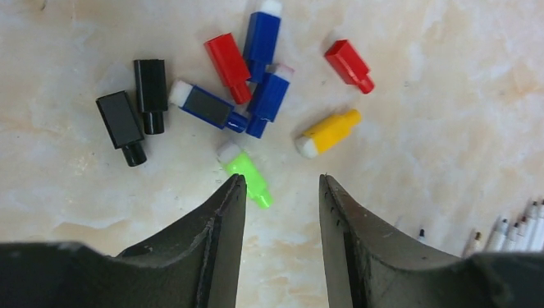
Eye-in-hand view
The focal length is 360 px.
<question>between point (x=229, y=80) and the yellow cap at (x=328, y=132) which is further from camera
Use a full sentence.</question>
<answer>For point (x=229, y=80) versus the yellow cap at (x=328, y=132), the deeper object is the yellow cap at (x=328, y=132).</answer>
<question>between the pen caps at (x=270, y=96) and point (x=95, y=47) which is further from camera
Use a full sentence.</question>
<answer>For the pen caps at (x=270, y=96) versus point (x=95, y=47), the deeper object is the pen caps at (x=270, y=96).</answer>
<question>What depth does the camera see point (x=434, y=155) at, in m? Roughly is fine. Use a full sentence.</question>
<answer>The estimated depth of point (x=434, y=155) from the camera is 0.25 meters.</answer>
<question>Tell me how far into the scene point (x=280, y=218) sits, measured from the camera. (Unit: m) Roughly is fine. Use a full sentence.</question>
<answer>Along the camera's viewing axis, point (x=280, y=218) is 0.21 meters out.</answer>
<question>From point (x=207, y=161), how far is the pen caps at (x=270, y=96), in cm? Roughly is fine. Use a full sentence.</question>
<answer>The estimated distance from the pen caps at (x=270, y=96) to point (x=207, y=161) is 5 centimeters.</answer>
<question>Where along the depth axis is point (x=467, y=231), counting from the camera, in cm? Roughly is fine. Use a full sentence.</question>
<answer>From the lens, point (x=467, y=231) is about 29 centimeters away.</answer>
